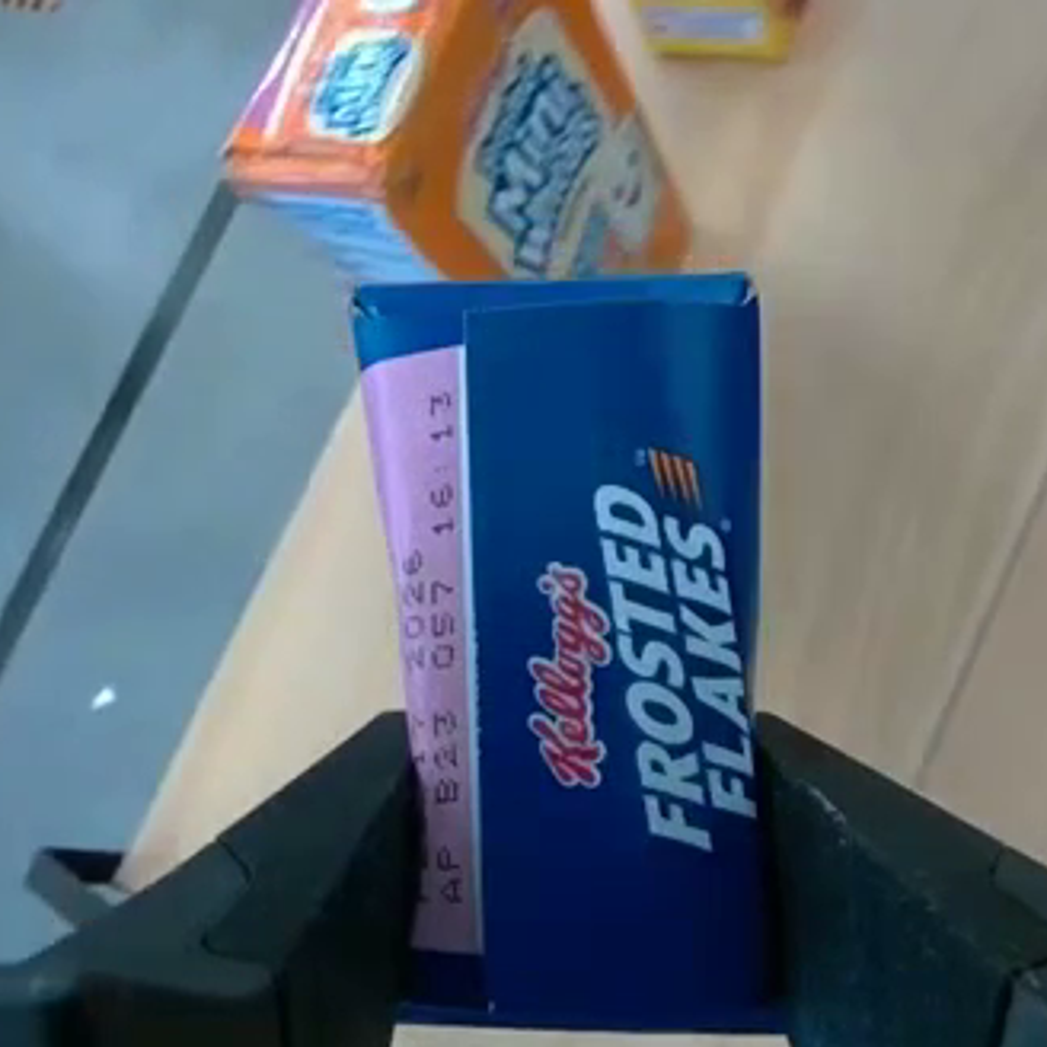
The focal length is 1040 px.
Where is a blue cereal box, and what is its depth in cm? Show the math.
Pixel: (557, 394)
Endpoints: (555, 282), (571, 1025)
Span in the image = √((571 − 555)² + (1025 − 282)²) = 743 px
Actual span ≈ 6.5 cm
Depth = focal length × actual span / span in the image = 1040 × 6.5 / 743 = 9.1 cm
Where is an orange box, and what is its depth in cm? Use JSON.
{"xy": [442, 138], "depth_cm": 19.8}
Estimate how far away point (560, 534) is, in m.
0.09
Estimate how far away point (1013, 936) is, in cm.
6.2
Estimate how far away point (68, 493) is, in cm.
187.7
